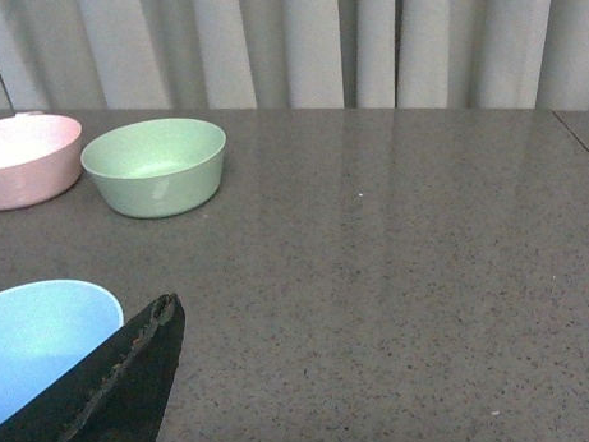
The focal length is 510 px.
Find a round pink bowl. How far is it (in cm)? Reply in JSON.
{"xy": [38, 161], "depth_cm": 41.2}
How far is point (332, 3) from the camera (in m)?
0.560
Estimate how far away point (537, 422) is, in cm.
24.8
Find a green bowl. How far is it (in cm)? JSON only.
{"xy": [162, 180], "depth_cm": 38.4}
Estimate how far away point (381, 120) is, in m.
0.585
